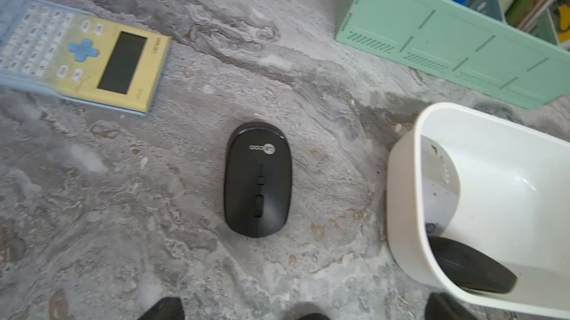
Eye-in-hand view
Distance, please: fingertips to the dark mouse. (Unit: mm) Format: JSON
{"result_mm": 124}
